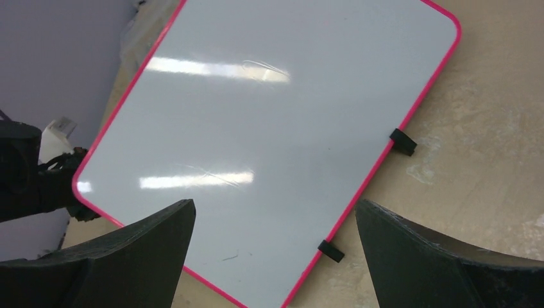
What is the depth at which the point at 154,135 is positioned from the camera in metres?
0.327

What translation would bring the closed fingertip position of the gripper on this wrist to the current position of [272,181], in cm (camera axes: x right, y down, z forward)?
(-0.3, 0.1, 17.5)

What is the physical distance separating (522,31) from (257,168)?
33.6 centimetres

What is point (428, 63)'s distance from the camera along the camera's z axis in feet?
1.027

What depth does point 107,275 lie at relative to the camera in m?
0.073

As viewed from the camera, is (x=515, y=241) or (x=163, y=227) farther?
(x=515, y=241)

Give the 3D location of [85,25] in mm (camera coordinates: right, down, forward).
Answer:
(-518, -357, 741)

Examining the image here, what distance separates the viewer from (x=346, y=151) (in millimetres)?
319

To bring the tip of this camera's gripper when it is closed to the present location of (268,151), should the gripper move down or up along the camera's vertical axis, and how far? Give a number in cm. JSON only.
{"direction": "up", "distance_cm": 3.4}

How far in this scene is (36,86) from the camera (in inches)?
25.80

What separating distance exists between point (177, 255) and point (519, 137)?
1.122ft

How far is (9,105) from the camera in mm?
616

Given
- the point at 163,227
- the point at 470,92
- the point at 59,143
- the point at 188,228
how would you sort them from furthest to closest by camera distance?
the point at 59,143 → the point at 470,92 → the point at 188,228 → the point at 163,227

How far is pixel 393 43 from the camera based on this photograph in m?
0.315

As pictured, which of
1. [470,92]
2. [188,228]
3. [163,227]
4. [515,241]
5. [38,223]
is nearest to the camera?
[163,227]

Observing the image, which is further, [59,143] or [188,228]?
[59,143]

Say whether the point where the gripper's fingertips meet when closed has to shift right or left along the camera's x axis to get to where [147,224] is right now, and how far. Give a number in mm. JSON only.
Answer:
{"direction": "left", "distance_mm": 46}

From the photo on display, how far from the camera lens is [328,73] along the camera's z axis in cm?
31.8

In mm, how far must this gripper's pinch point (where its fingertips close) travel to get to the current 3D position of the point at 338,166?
187

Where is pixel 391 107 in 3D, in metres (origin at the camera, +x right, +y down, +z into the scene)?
(0.130, -0.057, 0.316)

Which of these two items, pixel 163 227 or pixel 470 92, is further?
pixel 470 92

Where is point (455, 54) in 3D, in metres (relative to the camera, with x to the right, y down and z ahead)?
(0.218, -0.127, 0.337)

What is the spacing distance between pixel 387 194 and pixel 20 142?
0.427 metres

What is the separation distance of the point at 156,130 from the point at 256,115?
119mm

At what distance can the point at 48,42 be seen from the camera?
673 millimetres

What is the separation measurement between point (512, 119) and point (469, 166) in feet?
0.215

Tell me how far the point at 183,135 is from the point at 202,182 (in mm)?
60
